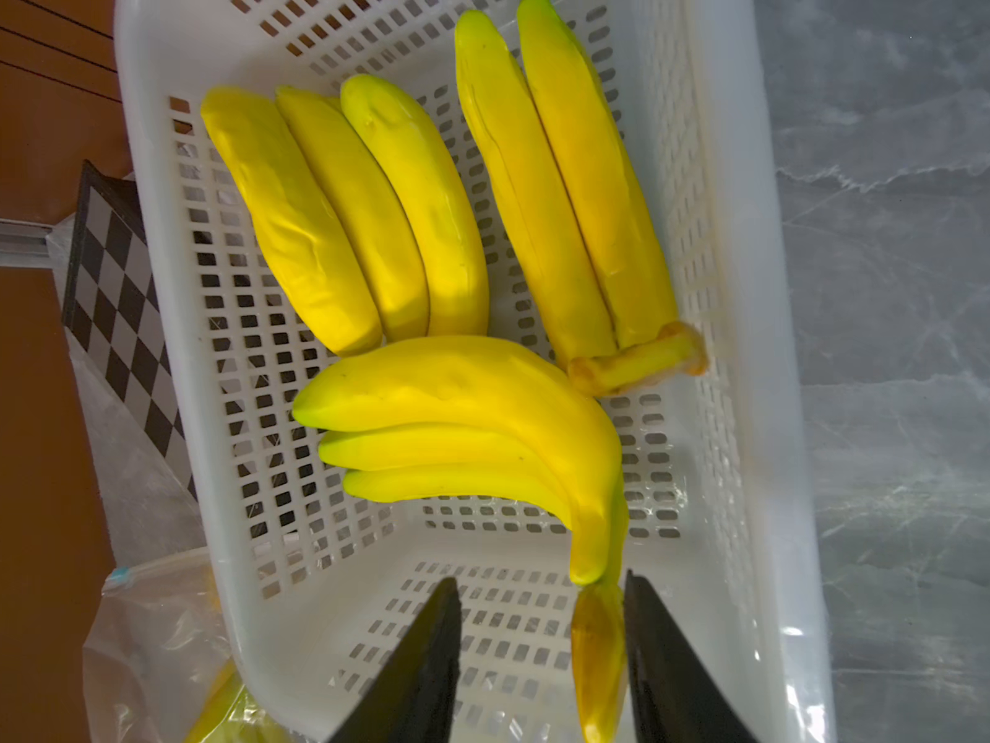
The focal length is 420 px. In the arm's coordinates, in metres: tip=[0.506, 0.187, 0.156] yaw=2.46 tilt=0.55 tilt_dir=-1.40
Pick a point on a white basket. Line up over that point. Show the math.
White basket: at (331, 566)
Spot straight below the gripper: (655, 440)
Offset right in the image ≈ -0.177 m
Offset up in the image ≈ -0.080 m
Image right, in the arm's axes = (cos(yaw), sin(yaw)) = (cos(2.46), sin(2.46)) = (-0.777, 0.630)
Image up, in the arm's axes = (-sin(yaw), cos(yaw)) = (-0.630, -0.777)
Move = offset right × image right + offset up × image up = -0.177 × (-0.777, 0.630) + (-0.080) × (-0.630, -0.777) = (0.188, -0.049) m
Goal = tip + move = (0.506, 0.187) + (0.188, -0.049) = (0.694, 0.138) m
Length of the move = √(0.188² + (-0.049)²) = 0.194 m
Already lined up (within 0.02 m)? 0.194 ≥ 0.02, so no
